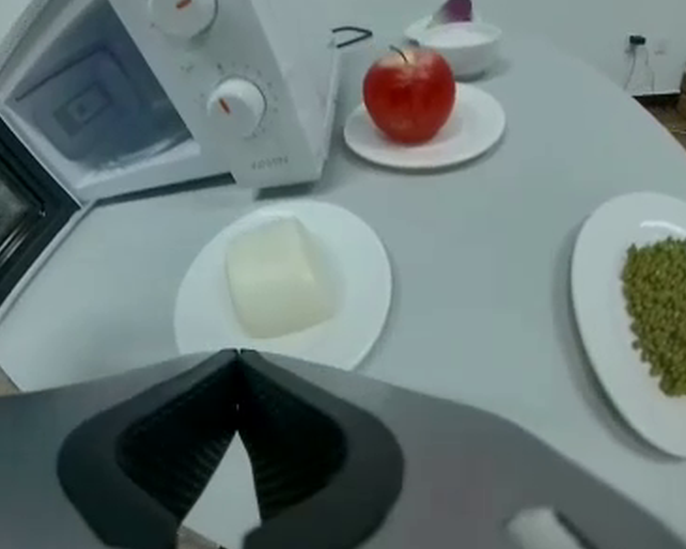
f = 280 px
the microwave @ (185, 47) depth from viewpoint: 12.7 centimeters
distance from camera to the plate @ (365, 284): 19.0 centimeters
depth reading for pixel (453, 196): 21.3 centimeters
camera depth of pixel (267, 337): 17.9 centimeters
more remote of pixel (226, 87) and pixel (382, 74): pixel (382, 74)
